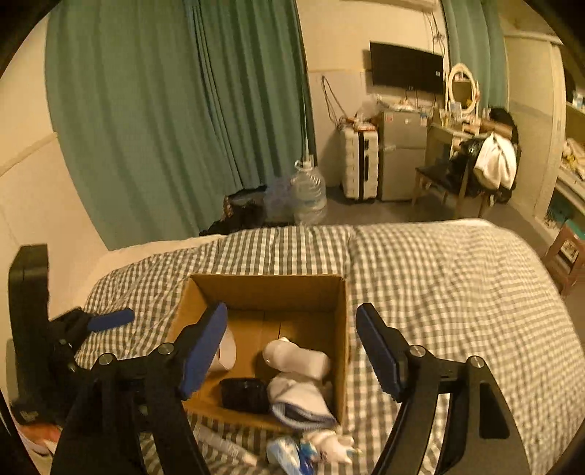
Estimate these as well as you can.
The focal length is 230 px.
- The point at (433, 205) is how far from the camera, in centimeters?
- 169.4 centimeters
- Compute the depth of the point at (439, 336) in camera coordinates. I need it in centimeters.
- 28.2 centimeters
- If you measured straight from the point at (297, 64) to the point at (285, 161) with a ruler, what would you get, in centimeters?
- 91.6 centimeters
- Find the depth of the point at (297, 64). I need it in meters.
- 1.430 meters
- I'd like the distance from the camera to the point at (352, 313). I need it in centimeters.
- 35.2 centimeters
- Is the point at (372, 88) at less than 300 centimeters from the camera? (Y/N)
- Y
